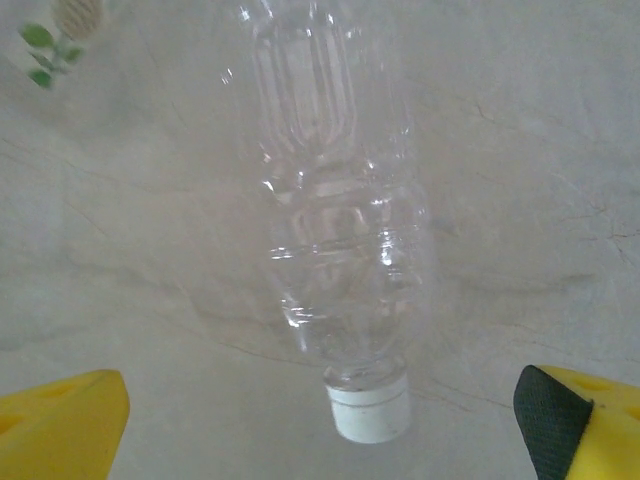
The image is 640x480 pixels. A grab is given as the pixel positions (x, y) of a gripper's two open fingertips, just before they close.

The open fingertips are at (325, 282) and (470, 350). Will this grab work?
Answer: No

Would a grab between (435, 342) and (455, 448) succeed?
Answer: No

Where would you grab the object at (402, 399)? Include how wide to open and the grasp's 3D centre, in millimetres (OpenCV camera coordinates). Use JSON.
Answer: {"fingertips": [[363, 348], [372, 457]], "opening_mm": 46, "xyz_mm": [23, 69, 168]}

